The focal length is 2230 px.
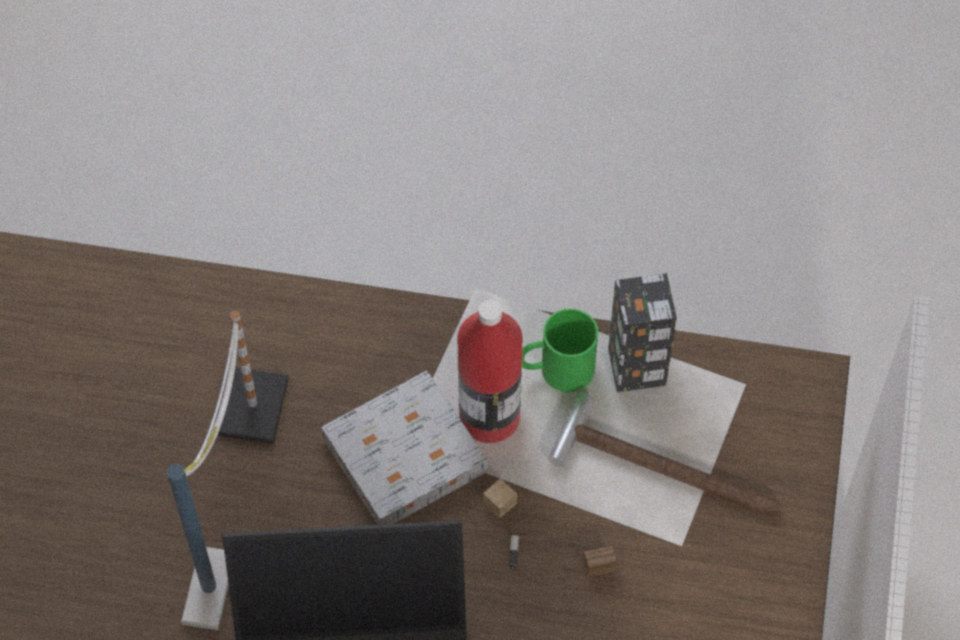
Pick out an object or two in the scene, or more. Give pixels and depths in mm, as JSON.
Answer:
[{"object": "box", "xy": [404, 449], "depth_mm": 3111}, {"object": "mug", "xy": [566, 350], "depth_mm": 3225}]

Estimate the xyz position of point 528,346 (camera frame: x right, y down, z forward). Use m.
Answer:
(0.068, 0.037, 3.129)

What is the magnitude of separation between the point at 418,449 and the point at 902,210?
133.3 centimetres

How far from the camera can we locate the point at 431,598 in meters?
2.973

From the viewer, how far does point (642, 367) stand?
3.139 meters

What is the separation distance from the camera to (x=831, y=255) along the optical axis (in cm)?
401.4

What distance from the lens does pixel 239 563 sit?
2917 mm

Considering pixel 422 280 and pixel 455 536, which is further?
pixel 422 280

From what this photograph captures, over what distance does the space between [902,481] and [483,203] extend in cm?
132.9

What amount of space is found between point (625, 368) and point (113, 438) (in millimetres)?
733

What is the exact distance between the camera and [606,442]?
123.27 inches

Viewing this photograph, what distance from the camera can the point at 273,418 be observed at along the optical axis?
3.162m

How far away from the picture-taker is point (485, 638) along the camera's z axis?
3.018m

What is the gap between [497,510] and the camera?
3088 millimetres

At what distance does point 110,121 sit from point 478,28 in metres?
0.719

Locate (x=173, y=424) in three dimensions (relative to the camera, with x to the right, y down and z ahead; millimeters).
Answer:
(-437, 149, 3174)

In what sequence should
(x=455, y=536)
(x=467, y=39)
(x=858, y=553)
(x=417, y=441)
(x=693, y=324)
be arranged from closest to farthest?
1. (x=455, y=536)
2. (x=417, y=441)
3. (x=858, y=553)
4. (x=693, y=324)
5. (x=467, y=39)

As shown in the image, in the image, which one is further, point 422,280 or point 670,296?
point 422,280
